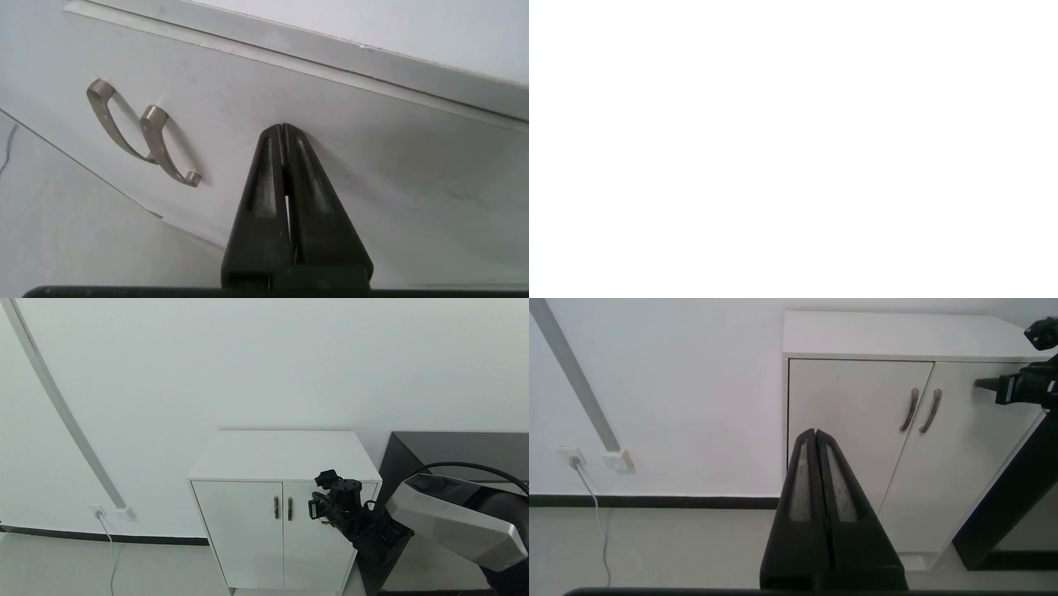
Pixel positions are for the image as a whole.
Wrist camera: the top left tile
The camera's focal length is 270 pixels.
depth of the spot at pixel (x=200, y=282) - 81.4 centimetres
